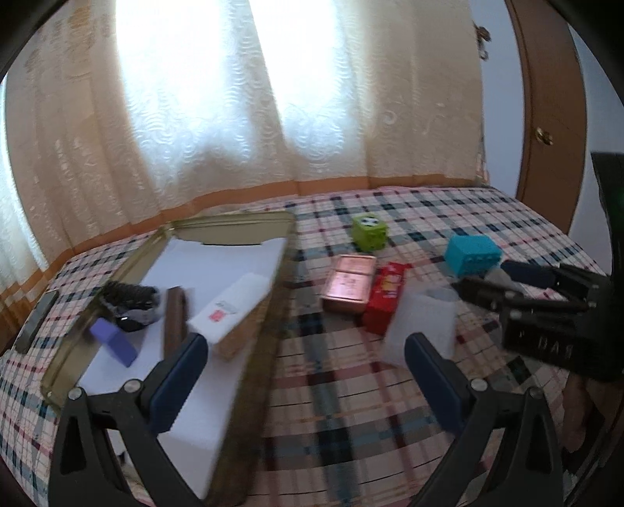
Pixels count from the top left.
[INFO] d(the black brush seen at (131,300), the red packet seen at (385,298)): 9.1in
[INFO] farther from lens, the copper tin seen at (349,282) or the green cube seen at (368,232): the green cube
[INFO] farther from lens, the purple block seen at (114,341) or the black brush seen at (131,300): the black brush
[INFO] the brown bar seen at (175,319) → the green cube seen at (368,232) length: 8.8in
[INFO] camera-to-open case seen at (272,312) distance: 6.5in
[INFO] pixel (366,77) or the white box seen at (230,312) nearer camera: the white box seen at (230,312)
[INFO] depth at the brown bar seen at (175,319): 7.0in
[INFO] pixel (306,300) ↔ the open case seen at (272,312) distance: 2.7in
